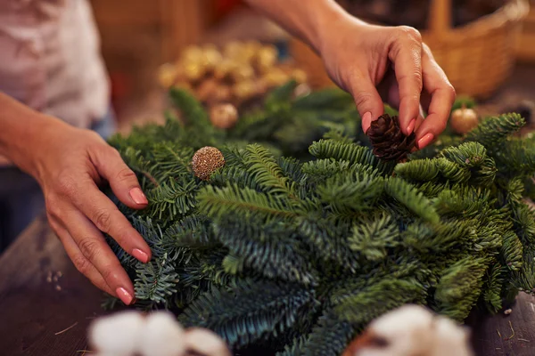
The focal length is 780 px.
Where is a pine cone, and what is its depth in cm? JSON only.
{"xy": [390, 139], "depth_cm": 65.0}
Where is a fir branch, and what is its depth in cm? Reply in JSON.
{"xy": [251, 311], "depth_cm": 60.6}
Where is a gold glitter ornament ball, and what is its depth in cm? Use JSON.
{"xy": [207, 162], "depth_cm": 67.6}
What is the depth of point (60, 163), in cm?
72.9
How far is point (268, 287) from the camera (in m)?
0.611
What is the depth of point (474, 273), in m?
0.615
